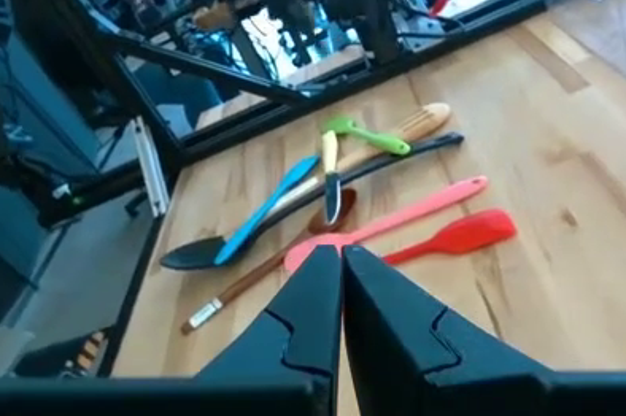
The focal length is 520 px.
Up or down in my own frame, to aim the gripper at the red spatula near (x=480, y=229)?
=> Down
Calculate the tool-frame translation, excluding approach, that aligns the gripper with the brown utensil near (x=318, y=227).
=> 0.8 cm right / 17.2 cm down
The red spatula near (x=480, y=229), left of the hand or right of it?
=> Right
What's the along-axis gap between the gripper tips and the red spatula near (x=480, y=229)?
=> 29.8 cm
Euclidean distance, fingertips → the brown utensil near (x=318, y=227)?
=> 42.4 cm
